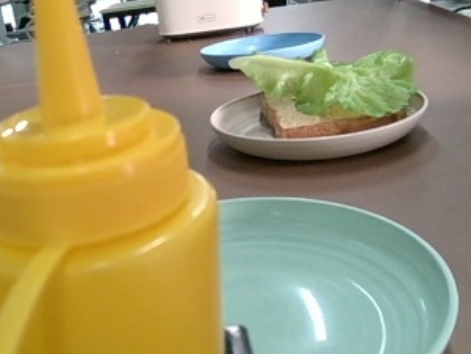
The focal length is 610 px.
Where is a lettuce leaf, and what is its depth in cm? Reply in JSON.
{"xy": [373, 86], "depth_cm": 55.4}
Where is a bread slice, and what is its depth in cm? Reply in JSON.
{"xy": [279, 111], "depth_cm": 56.3}
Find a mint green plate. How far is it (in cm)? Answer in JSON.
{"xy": [346, 299], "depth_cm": 29.5}
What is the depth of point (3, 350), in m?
0.082
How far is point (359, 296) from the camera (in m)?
0.295
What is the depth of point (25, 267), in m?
0.091
